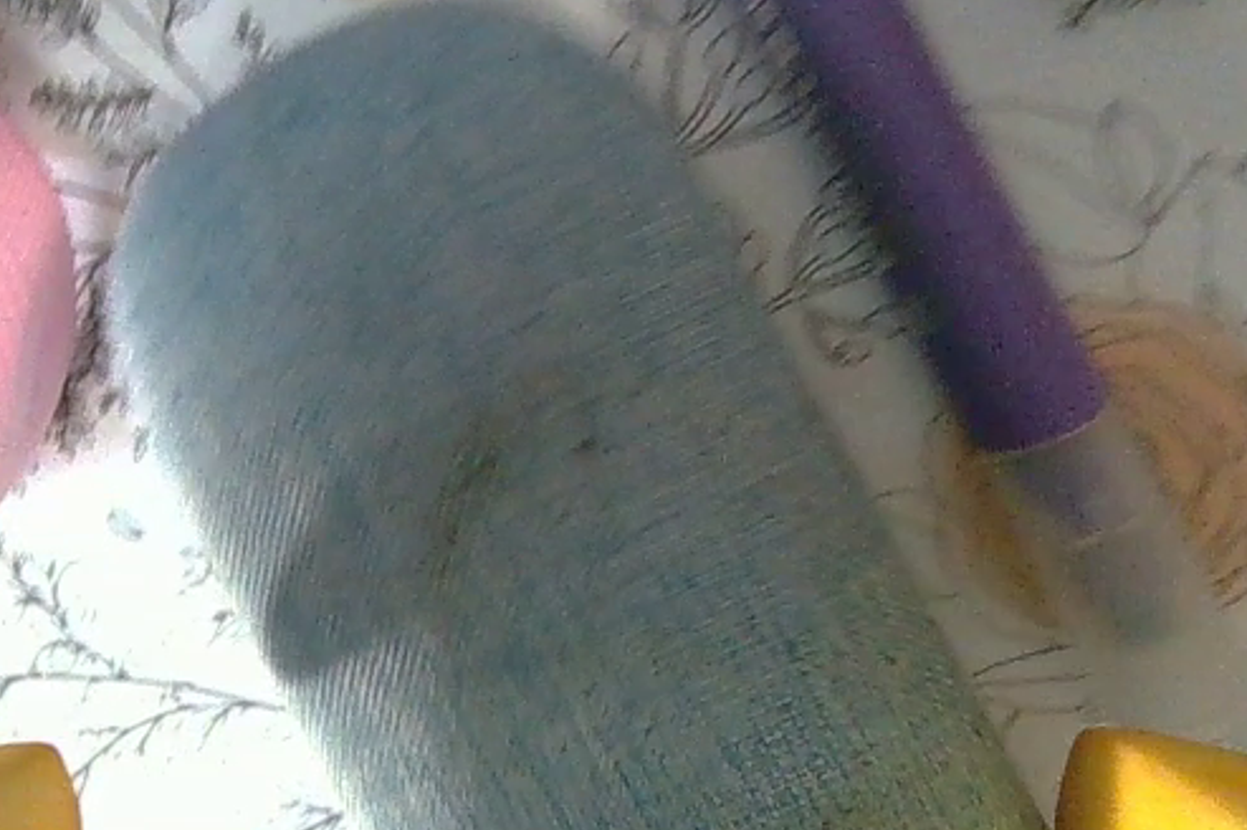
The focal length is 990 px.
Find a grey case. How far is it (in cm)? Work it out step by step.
Pixel: (575, 641)
Endpoints: (320, 738), (844, 458)
Size in the image = √((844 − 320)² + (738 − 458)²) = 594 px
Physical size ≈ 5.5 cm
Distance = focal length × physical size / size in the image = 990 × 5.5 / 594 = 9.2 cm
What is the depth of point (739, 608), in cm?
8.4
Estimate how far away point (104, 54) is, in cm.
12.7
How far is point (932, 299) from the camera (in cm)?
10.3
